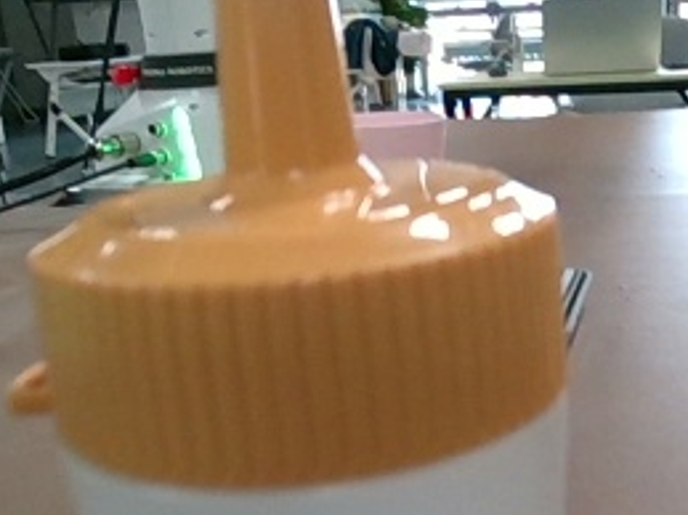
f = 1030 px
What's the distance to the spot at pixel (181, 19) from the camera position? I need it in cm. 116.8 centimeters
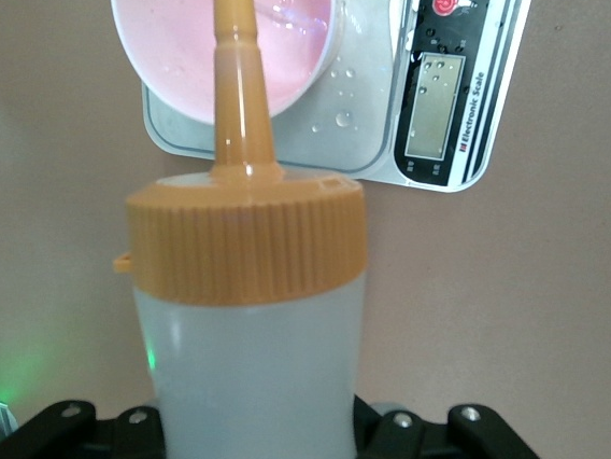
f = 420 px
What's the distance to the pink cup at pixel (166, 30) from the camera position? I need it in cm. 15.8 centimeters
